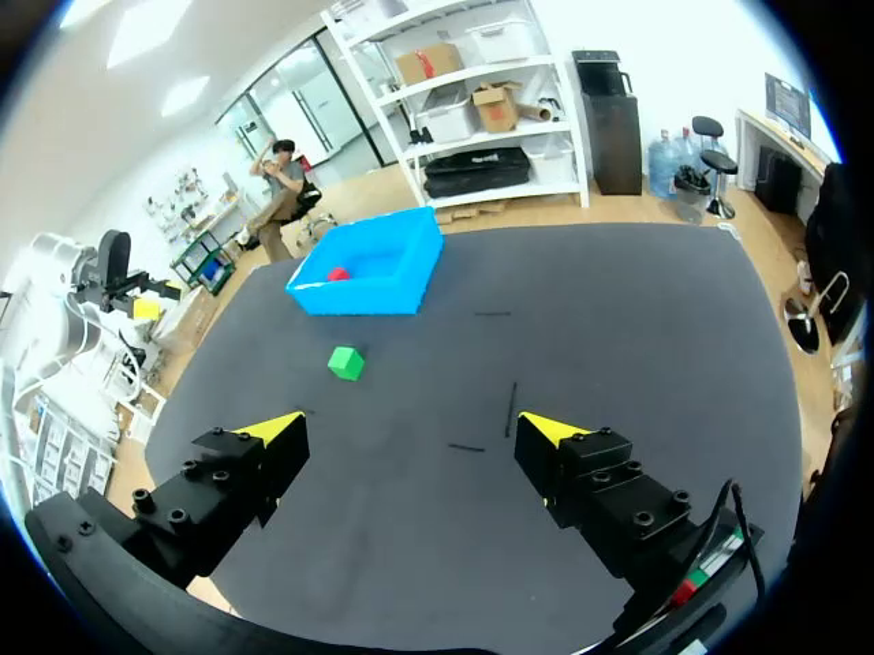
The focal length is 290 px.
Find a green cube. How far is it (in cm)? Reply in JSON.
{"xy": [347, 362], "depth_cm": 34.5}
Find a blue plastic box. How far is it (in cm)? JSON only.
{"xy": [389, 253], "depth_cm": 51.8}
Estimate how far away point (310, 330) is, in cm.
46.6
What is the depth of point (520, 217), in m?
1.657
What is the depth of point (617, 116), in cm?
104.1
